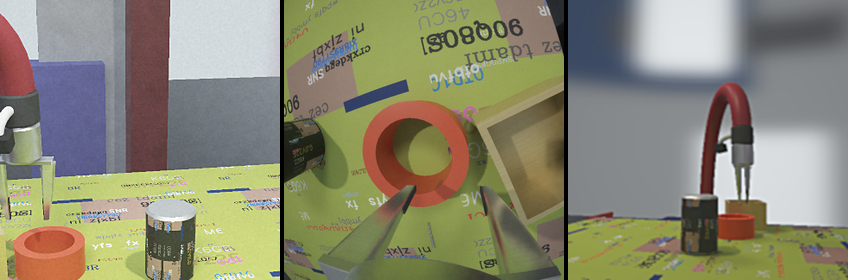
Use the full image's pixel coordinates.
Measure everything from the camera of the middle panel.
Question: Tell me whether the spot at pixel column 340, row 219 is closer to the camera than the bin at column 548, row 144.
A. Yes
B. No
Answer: B

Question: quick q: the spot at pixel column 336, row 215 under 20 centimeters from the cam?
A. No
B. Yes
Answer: A

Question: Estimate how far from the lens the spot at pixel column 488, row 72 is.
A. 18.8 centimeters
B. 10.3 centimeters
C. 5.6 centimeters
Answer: A

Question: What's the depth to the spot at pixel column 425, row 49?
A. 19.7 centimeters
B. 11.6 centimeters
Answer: A

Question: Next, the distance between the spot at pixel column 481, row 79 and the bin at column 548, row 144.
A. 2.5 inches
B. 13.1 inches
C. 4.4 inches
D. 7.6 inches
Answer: C

